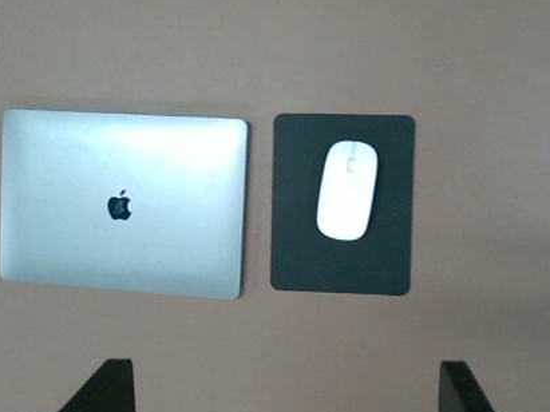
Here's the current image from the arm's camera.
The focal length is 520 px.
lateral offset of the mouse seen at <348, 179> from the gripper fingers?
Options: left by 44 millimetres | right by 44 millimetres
right by 44 millimetres
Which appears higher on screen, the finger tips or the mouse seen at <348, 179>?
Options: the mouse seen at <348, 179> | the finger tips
the mouse seen at <348, 179>
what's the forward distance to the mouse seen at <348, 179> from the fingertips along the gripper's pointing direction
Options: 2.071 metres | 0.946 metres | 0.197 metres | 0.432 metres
0.432 metres
